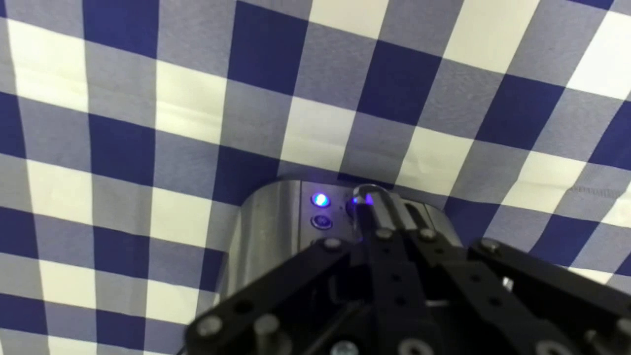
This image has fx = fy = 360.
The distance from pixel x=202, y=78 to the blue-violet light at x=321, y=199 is 10 centimeters.
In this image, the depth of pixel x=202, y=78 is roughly 22 centimeters.
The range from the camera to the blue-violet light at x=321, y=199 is 21 centimeters.
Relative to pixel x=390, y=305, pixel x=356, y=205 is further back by 9 centimeters.
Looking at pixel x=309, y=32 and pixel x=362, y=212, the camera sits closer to pixel x=362, y=212.
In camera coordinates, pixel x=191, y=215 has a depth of 26 centimeters.
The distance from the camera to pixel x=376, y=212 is 15 centimeters.
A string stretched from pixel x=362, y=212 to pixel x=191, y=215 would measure 15 centimeters.
